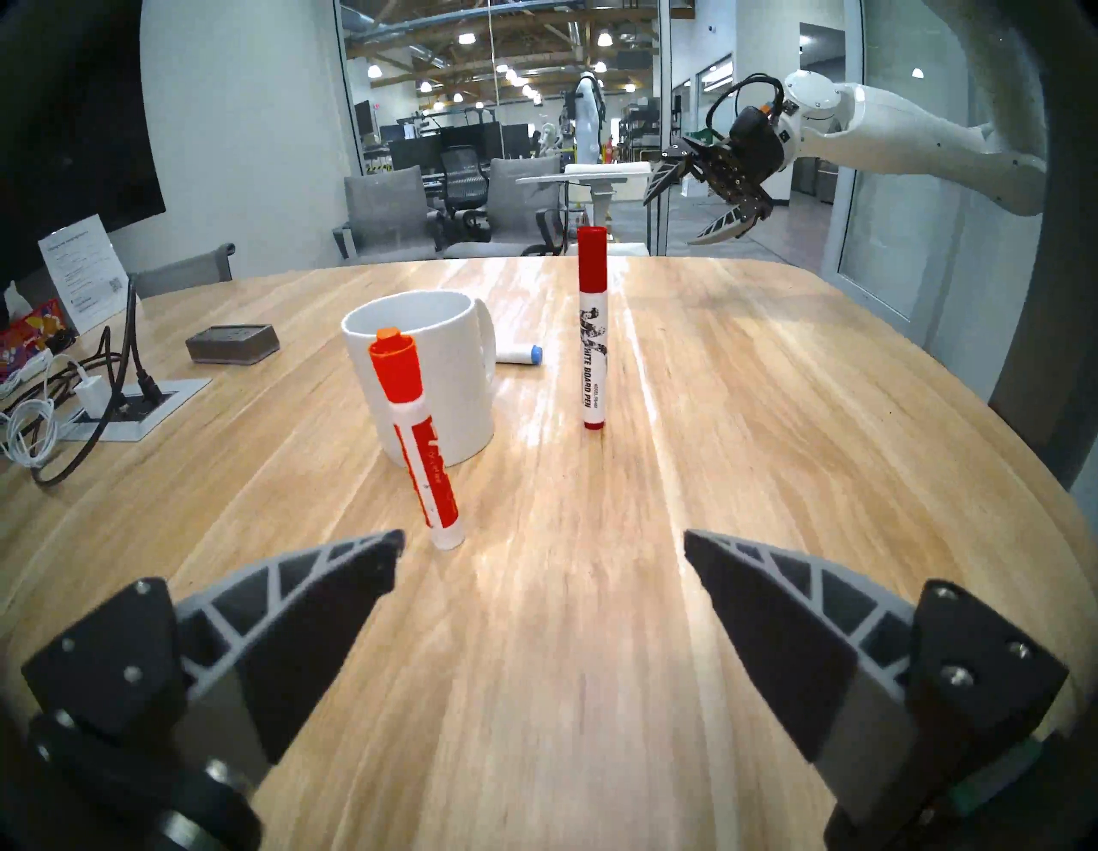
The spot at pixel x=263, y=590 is 4.5 in above the work surface.
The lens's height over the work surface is 6.9 in.
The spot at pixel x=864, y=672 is 4.5 in above the work surface.
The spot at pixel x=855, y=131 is 8.4 in above the work surface.
